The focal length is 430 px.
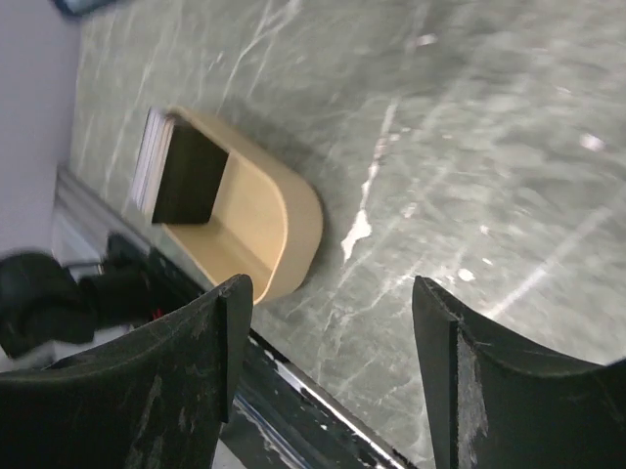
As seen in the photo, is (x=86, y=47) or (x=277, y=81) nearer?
(x=277, y=81)

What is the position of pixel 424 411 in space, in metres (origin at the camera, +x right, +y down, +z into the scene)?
(0.072, 0.114, 0.266)

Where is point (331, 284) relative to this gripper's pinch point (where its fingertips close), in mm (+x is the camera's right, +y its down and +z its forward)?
(7, 19, 164)

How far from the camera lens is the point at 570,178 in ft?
0.66

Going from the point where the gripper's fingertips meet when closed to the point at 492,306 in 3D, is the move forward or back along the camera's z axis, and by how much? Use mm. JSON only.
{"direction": "forward", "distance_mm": 82}

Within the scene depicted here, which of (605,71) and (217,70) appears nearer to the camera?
(605,71)

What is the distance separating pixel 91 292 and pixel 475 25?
40.1 cm

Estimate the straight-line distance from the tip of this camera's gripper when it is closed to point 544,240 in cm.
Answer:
13.0

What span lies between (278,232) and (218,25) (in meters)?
0.20

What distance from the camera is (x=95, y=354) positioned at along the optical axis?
0.292ft

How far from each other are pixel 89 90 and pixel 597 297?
1.992 feet

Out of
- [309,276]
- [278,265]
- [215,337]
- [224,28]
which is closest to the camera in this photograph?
[215,337]

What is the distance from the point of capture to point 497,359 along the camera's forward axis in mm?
71

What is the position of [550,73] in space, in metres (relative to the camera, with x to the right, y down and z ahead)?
(0.120, -0.081, 0.204)

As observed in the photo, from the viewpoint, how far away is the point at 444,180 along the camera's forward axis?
246mm

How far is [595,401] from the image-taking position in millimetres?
43

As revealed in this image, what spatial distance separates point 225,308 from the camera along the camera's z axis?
0.12 meters

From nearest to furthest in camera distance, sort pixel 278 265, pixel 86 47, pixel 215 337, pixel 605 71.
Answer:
pixel 215 337 → pixel 605 71 → pixel 278 265 → pixel 86 47

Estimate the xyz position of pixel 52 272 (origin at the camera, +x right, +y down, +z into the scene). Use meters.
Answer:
(-0.232, 0.034, 0.397)

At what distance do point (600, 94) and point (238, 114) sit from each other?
273 millimetres

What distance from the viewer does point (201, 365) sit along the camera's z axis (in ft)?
0.33

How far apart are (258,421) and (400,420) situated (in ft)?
0.48

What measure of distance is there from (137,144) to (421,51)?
358 mm

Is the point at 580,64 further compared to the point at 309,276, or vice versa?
the point at 309,276

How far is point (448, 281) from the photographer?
0.818ft

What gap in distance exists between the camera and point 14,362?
0.38 meters

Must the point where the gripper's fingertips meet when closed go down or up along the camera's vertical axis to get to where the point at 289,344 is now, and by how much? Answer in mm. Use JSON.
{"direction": "down", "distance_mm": 71}
